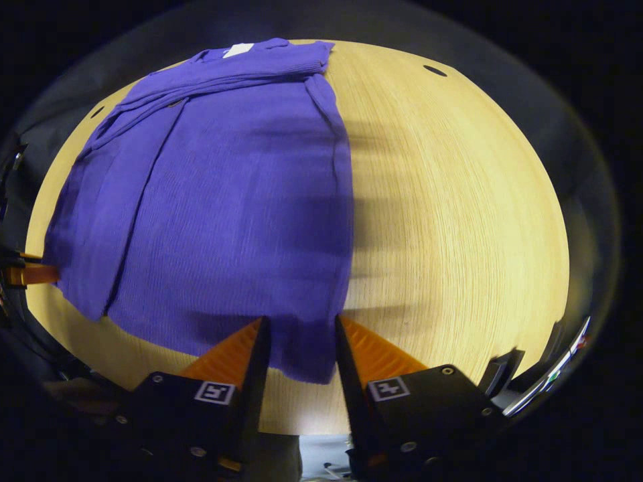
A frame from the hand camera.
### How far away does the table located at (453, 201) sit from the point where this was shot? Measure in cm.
roughly 18.0 centimetres

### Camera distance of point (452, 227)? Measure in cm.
roughly 17.2 centimetres

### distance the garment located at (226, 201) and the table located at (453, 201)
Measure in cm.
roughly 20.4 centimetres

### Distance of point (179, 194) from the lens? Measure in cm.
roughly 14.4 centimetres

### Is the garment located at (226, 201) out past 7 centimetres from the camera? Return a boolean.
true

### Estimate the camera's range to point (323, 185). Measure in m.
roughly 0.158 metres

